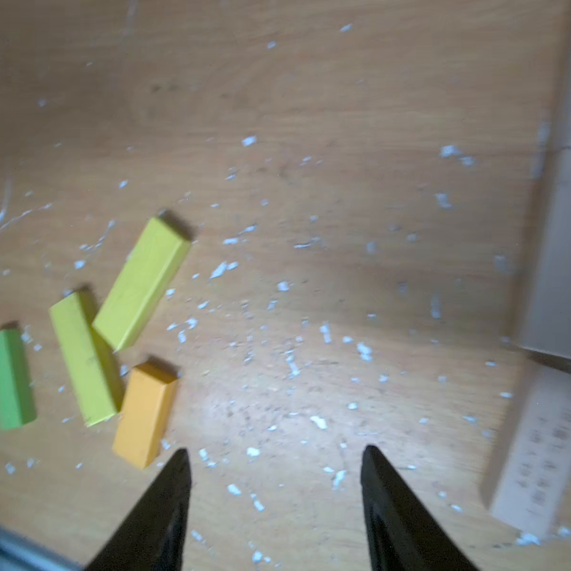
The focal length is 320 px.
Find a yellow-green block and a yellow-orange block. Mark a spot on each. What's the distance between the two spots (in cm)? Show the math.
Yellow-green block: pixel (160, 251), depth ~ 21.2 cm
Yellow-orange block: pixel (153, 383), depth ~ 21.4 cm
Difference across the image ~ 8.3 cm
Depth difference = 21.4 - 21.2 = 0.2 cm
Straight-line distance = sqrt(difference across the image**2 + depth difference**2) = sqrt(8.3**2 + 0.2**2) = 8.3 cm
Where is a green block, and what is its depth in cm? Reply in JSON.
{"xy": [14, 401], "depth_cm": 25.7}
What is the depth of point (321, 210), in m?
0.19
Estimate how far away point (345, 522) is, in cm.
19.1
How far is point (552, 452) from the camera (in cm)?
14.8
